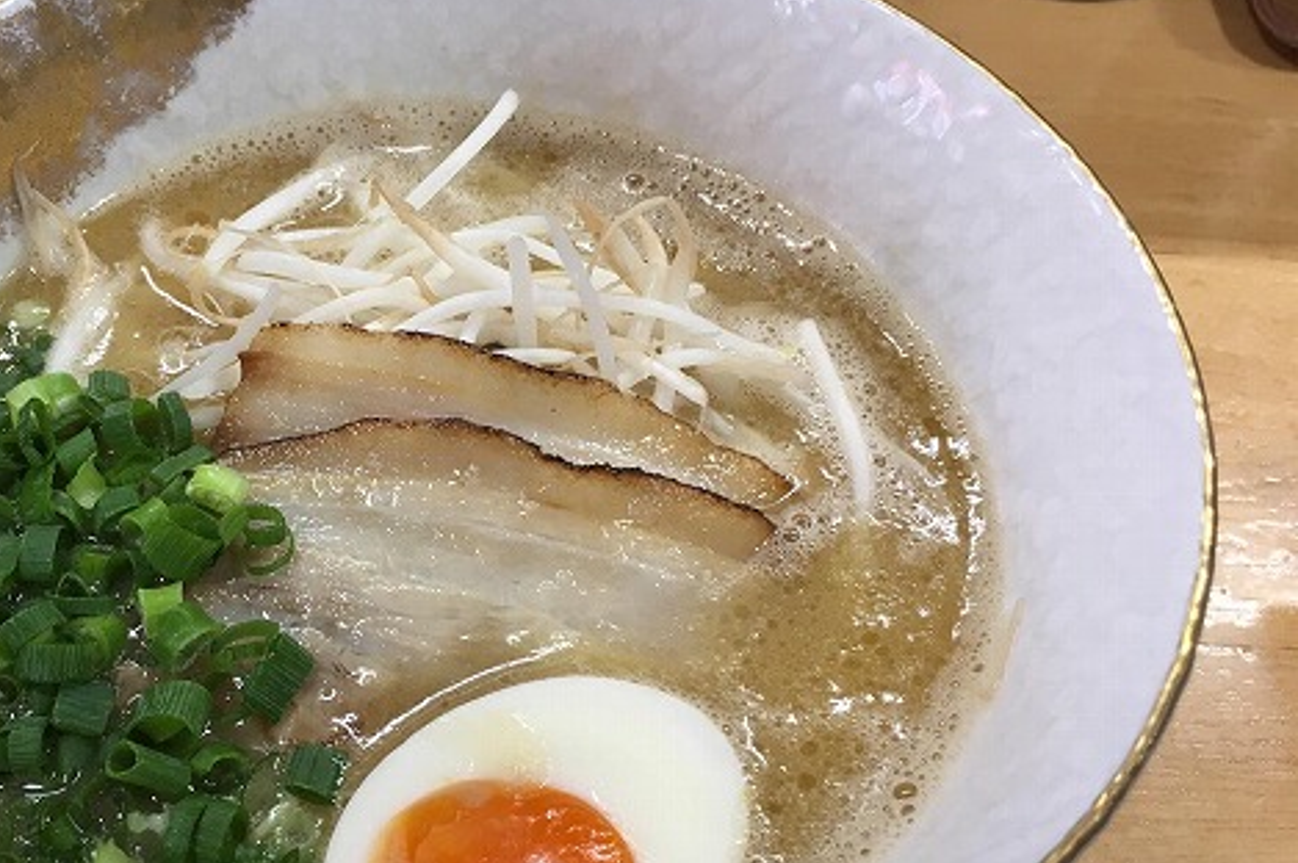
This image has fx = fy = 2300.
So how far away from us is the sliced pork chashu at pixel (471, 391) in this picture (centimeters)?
Relative to the camera, the sliced pork chashu at pixel (471, 391) sits at a depth of 32.9 cm.

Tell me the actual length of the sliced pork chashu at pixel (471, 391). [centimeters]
The actual length of the sliced pork chashu at pixel (471, 391) is close to 8.0 cm.

